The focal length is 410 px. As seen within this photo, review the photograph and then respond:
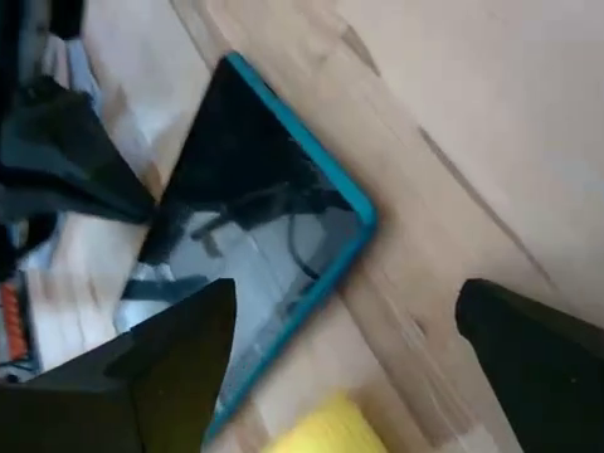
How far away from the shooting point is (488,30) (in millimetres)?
90

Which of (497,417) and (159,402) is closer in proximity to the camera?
(159,402)

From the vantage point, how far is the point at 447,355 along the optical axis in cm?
9.7

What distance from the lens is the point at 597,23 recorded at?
75 millimetres

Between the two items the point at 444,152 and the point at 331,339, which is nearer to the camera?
the point at 444,152

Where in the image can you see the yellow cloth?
(321, 432)

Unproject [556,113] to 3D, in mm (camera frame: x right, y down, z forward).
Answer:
(52, -23, 80)

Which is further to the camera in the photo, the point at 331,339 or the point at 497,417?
the point at 331,339

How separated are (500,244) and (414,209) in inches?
0.91

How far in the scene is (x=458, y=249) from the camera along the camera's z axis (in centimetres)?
9.5

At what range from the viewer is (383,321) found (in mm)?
110

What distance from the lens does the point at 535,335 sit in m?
0.08

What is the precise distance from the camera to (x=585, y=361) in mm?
65

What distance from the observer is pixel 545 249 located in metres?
0.08

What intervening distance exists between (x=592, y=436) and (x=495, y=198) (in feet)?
0.16

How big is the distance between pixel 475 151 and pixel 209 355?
2.90 inches

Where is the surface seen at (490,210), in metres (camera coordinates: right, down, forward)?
(0.042, -0.004, 0.090)
